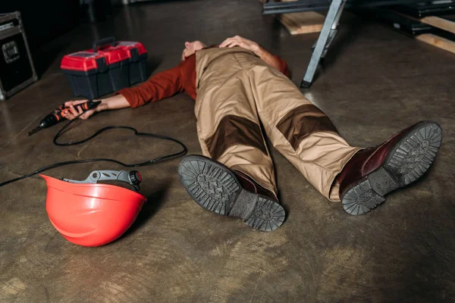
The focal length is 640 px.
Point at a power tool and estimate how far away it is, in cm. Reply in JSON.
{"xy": [61, 114], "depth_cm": 244.4}
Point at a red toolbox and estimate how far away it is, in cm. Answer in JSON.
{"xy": [105, 67], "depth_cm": 266.6}
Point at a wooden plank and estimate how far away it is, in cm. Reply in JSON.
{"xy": [302, 22], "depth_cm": 374.2}
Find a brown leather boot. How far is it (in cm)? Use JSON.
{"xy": [230, 193], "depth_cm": 167.6}
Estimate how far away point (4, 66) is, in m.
2.854
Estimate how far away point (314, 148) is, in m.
1.853
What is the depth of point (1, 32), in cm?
280.4
